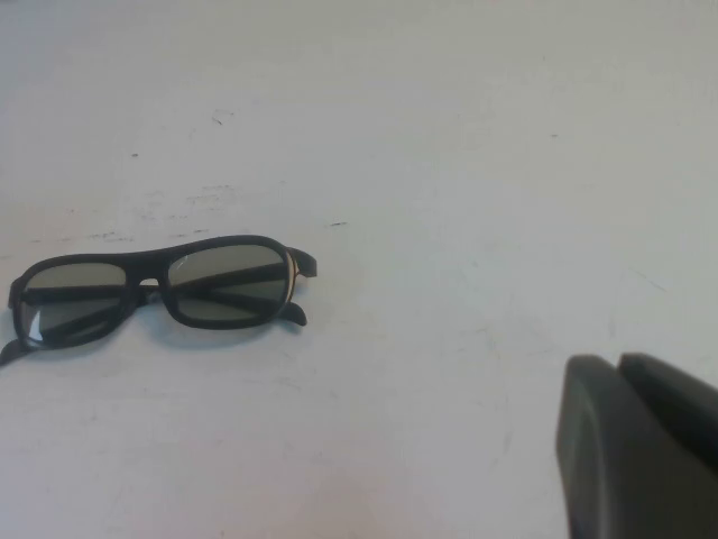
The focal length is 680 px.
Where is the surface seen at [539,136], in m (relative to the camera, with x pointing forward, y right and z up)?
(0.435, 0.116, 0.094)

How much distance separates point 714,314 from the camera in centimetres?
31.1

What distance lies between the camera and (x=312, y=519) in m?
0.263

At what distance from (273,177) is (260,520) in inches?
9.40

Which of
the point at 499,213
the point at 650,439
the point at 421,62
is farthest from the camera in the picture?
the point at 421,62

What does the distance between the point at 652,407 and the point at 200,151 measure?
0.425m

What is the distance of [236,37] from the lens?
610mm

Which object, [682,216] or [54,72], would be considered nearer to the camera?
[682,216]

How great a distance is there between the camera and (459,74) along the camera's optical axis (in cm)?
50.8

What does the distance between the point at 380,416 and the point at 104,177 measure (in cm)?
28.4

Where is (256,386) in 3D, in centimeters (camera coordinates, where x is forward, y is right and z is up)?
(31.5, -4.7, -4.8)

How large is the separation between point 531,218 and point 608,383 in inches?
11.20

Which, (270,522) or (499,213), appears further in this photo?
(499,213)

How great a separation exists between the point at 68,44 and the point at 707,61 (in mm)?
548

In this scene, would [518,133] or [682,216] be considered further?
[518,133]

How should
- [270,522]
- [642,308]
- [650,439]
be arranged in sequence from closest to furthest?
[650,439], [270,522], [642,308]

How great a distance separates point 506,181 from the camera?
0.405 m

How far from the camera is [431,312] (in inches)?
13.18

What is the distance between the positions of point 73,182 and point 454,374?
0.310m

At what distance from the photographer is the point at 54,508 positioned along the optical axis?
282 mm

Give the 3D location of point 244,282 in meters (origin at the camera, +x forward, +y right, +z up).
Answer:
(0.344, -0.057, 0.001)

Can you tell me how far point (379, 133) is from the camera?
464 mm

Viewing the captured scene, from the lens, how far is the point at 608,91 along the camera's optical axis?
46.2 centimetres
